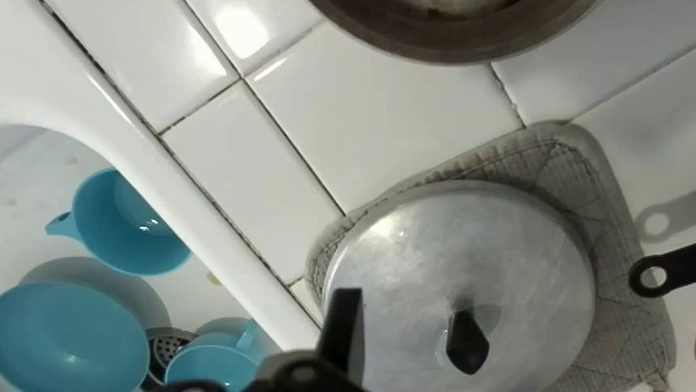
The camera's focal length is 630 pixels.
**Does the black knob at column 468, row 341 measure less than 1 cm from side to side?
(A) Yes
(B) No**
(B)

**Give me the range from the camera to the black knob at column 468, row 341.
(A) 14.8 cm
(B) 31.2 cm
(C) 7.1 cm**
(B)

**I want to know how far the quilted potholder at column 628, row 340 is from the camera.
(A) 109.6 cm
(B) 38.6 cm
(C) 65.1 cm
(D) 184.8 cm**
(B)

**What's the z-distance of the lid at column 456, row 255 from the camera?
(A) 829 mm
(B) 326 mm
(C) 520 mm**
(B)

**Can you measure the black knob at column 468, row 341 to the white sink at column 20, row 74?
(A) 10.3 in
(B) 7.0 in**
(A)

